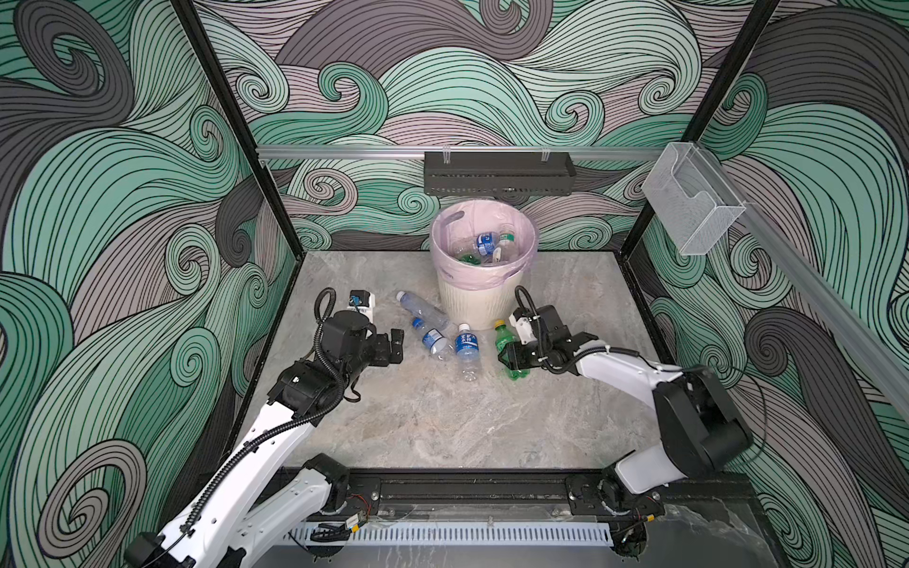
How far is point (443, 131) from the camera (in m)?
0.93
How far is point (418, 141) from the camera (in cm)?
96.9
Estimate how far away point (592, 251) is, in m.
1.25
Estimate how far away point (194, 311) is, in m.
0.78
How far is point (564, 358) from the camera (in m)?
0.66
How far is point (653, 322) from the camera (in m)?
1.11
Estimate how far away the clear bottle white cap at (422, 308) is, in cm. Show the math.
Edges: (395, 295), (449, 322)
Actual span ≈ 19.2 cm
Apparent span = √((449 - 395)² + (322 - 295)²) = 60 px
Focal length ≈ 340 px
Depth = focal length × actual span / apparent span = 340 × 19.2 / 60 = 108.8 cm
